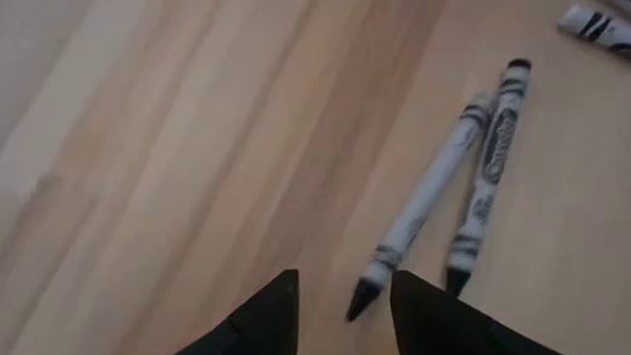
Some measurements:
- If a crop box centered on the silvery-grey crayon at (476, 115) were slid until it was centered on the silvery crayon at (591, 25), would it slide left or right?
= right
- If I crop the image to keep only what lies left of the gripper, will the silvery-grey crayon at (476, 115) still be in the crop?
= no
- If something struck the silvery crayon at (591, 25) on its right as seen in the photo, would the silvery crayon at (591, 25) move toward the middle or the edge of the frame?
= the middle
